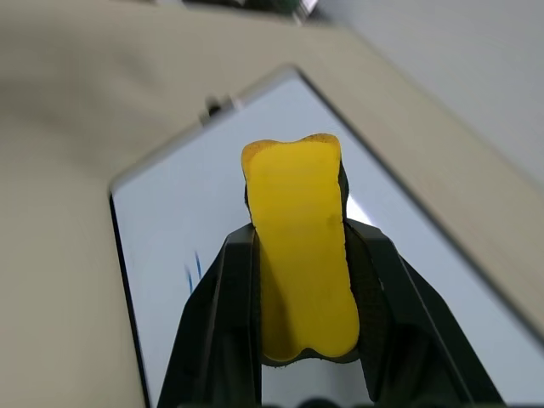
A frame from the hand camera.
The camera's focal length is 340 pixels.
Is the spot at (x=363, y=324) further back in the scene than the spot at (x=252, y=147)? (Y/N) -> N.
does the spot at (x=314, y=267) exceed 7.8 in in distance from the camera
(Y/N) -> N.
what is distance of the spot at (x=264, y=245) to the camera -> 3.4 in, roughly.
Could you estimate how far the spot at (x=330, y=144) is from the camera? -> Around 3.9 in.
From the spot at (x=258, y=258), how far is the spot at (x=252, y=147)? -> Best guess: 1.4 in.
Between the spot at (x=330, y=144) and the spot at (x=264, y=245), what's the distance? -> Somewhere around 1.4 in.
